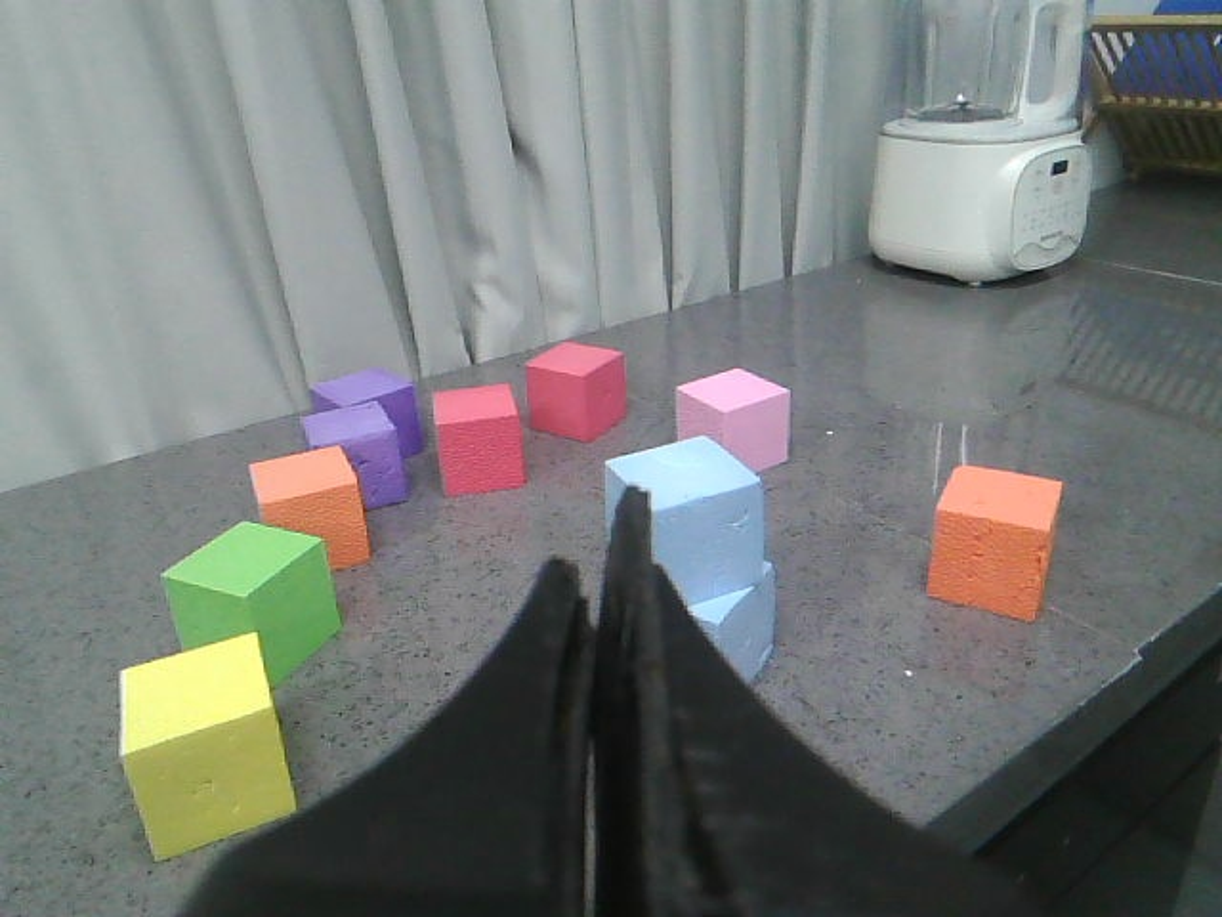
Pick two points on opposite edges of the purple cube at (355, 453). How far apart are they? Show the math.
True span ≈ 7.7 cm
Endpoints: (344, 408), (369, 506)
Apparent span = √((369 - 344)² + (506 - 408)²) = 101 px
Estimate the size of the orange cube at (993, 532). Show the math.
True span ≈ 8.2 cm
Endpoints: (980, 606), (1005, 470)
Apparent span = √((1005 - 980)² + (606 - 470)²) = 138 px
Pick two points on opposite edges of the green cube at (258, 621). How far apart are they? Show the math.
True span ≈ 9.3 cm
Endpoints: (235, 528), (274, 684)
Apparent span = √((274 - 235)² + (684 - 528)²) = 161 px
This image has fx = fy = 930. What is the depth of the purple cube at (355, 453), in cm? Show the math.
Distance from the camera = focal length · true span / apparent span = 930 · 7.7 / 101 = 70.9 cm
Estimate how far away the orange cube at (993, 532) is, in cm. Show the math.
Distance from the camera = focal length · true span / apparent span = 930 · 8.2 / 138 = 55.3 cm
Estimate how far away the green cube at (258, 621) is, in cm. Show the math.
Distance from the camera = focal length · true span / apparent span = 930 · 9.3 / 161 = 53.7 cm
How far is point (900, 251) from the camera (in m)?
1.126
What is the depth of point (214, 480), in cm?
74.5
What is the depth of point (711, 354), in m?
0.942
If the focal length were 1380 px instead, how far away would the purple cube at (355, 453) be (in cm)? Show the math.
Distance from the camera = focal length · true span / apparent span = 1380 · 7.7 / 101 = 105.2 cm
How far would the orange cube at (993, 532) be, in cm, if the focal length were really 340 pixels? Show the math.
Distance from the camera = focal length · true span / apparent span = 340 · 8.2 / 138 = 20.2 cm
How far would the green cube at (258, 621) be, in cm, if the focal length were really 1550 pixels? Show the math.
Distance from the camera = focal length · true span / apparent span = 1550 · 9.3 / 161 = 89.5 cm
